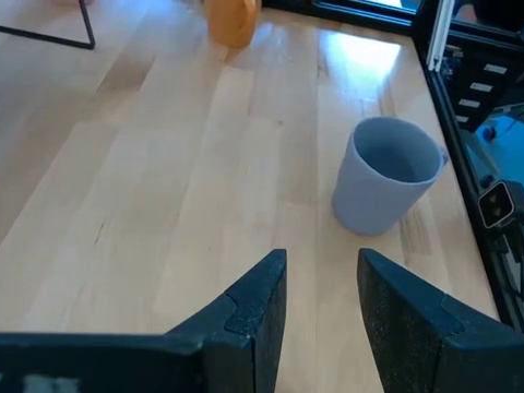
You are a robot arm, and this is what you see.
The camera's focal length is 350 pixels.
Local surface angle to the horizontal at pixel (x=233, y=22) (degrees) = 84
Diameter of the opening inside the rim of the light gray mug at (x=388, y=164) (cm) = 8.1
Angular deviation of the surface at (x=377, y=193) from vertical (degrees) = 6
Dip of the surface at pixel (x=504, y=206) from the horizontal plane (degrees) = 78
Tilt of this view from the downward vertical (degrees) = 38
